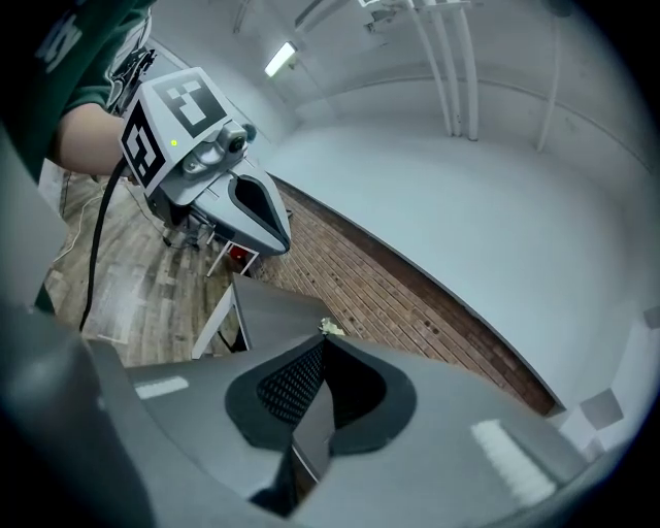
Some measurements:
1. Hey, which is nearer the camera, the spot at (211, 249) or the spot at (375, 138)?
The spot at (375, 138)
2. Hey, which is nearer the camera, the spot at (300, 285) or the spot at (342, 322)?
The spot at (342, 322)
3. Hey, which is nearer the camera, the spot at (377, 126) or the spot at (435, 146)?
The spot at (435, 146)
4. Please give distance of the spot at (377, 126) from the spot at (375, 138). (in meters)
0.33 m
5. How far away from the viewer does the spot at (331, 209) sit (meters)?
1.55 m
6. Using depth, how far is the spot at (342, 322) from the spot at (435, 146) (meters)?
1.75 m
